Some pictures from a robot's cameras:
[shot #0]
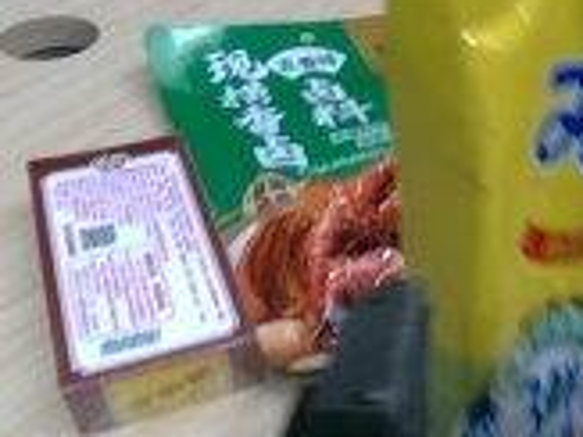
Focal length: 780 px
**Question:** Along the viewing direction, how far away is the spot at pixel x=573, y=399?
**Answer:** 13 centimetres.

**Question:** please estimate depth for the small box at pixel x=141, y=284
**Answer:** 27 centimetres.

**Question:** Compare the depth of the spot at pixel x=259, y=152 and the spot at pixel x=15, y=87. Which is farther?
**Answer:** The spot at pixel x=15, y=87.

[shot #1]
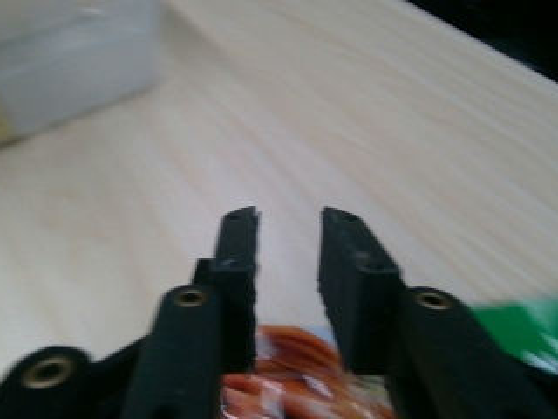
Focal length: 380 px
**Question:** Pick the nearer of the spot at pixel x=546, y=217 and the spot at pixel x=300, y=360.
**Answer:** The spot at pixel x=300, y=360.

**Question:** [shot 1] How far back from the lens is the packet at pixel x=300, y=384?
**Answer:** 16 centimetres.

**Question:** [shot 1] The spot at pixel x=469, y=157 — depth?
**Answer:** 26 centimetres.

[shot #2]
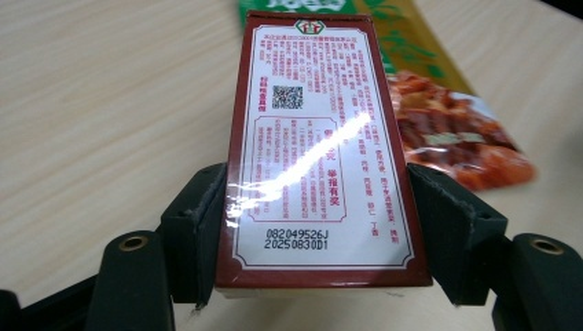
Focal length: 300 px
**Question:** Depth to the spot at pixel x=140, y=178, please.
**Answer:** 17 centimetres.

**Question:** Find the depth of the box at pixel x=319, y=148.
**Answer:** 9 centimetres.

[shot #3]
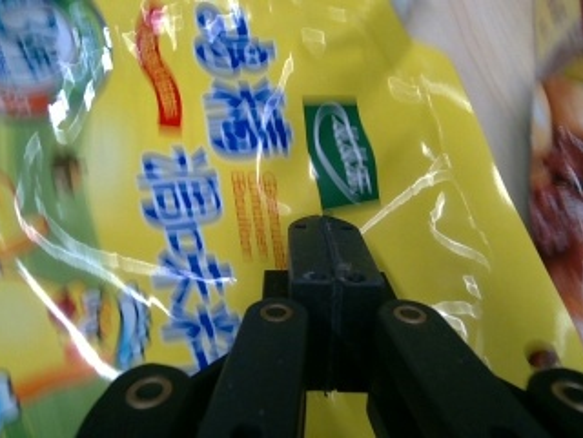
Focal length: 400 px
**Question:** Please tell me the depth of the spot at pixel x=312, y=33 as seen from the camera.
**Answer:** 12 centimetres.

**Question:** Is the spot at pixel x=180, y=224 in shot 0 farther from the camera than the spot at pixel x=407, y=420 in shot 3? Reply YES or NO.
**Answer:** YES.

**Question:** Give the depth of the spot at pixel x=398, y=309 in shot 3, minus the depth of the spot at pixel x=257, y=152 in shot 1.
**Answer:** -18 centimetres.

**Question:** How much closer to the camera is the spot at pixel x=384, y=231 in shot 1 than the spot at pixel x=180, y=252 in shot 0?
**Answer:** 6 centimetres.

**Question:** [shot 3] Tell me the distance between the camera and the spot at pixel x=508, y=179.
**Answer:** 12 centimetres.

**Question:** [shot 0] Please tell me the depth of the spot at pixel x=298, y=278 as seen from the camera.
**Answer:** 29 centimetres.

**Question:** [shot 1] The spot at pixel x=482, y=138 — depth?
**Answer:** 27 centimetres.

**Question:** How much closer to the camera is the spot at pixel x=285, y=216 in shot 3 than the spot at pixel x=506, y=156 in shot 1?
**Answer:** 16 centimetres.

